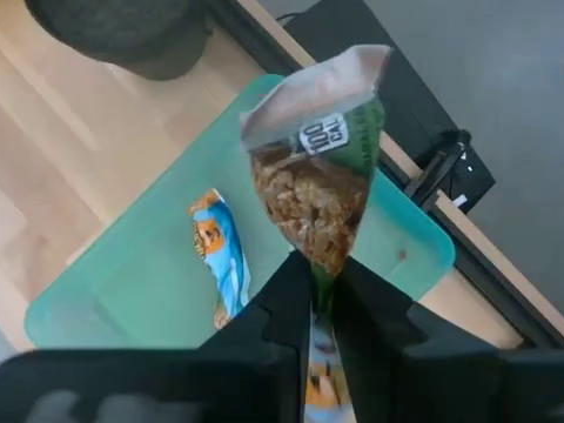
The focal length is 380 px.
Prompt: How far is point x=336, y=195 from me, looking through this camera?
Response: Around 80 millimeters

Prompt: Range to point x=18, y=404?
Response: Around 33 millimeters

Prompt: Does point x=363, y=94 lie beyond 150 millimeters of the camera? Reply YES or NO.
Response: NO

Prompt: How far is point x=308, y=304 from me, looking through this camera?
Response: Around 74 millimeters

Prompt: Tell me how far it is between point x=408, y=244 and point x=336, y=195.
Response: Around 246 millimeters

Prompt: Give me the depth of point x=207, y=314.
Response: Around 312 millimeters

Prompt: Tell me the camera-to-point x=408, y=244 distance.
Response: Around 307 millimeters

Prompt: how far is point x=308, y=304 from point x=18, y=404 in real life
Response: Around 49 millimeters

